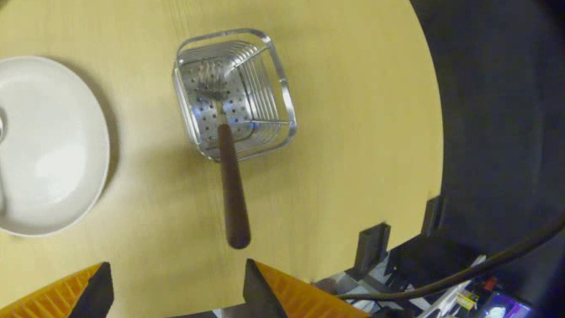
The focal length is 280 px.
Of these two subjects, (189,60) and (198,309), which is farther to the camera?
(198,309)

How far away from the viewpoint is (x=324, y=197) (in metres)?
0.351

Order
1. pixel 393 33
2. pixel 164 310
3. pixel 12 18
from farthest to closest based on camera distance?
pixel 393 33 → pixel 164 310 → pixel 12 18

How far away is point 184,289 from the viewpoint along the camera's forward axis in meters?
0.292

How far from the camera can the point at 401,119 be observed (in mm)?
397

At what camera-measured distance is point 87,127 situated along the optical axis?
0.216 meters

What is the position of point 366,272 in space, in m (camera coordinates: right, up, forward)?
(0.151, -0.202, 0.402)

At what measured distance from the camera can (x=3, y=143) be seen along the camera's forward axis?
17.7 cm

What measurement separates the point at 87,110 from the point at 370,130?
0.347m

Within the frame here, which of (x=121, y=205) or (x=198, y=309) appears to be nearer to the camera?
(x=121, y=205)

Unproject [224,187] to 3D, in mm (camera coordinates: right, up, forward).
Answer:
(-36, -20, 169)

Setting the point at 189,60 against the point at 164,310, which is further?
the point at 164,310

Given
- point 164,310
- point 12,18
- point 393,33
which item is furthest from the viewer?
point 393,33

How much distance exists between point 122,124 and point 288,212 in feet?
0.737

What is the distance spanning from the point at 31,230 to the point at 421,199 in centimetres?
56.2

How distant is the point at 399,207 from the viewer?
414 millimetres

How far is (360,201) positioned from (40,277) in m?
0.442

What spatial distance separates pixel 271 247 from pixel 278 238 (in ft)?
0.052

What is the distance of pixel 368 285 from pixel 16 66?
1654mm

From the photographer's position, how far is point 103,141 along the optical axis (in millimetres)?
214

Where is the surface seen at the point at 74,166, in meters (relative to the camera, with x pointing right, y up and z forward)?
(-0.205, -0.008, 0.218)

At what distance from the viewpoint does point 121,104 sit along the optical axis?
24.0 centimetres

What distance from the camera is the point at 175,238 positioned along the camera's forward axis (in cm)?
28.1
